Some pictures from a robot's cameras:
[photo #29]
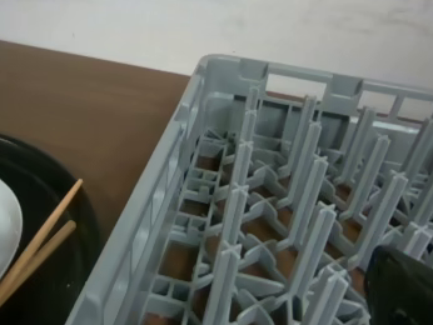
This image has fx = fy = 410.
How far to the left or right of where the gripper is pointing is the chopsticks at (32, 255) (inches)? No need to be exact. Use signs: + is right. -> -4
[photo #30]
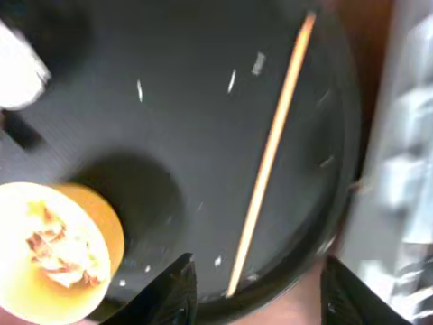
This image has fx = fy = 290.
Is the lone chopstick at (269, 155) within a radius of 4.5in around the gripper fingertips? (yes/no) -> No
